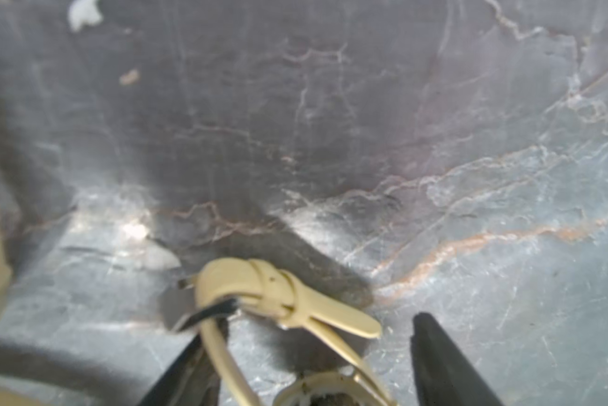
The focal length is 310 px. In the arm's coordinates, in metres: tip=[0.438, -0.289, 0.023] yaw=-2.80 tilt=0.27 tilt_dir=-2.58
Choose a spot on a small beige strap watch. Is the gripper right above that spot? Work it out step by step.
Small beige strap watch: at (267, 284)
Spot straight below the gripper: (317, 334)
Offset right in the picture ~ -0.014 m
Offset up in the picture ~ 0.024 m
Picture right, in the arm's axes = (cos(yaw), sin(yaw)) = (cos(-2.80), sin(-2.80)) = (-0.942, -0.335)
Picture up, in the arm's axes = (-sin(yaw), cos(yaw)) = (0.335, -0.942)
Move = offset right * picture right + offset up * picture up = -0.014 * (-0.942, -0.335) + 0.024 * (0.335, -0.942) = (0.021, -0.018) m
New position = tip + move = (0.438, -0.289) + (0.021, -0.018) = (0.459, -0.307) m
Length of the move = sqrt(0.021**2 + (-0.018)**2) = 0.028 m
Lined up (within 0.02 m)? 0.028 >= 0.02, so no
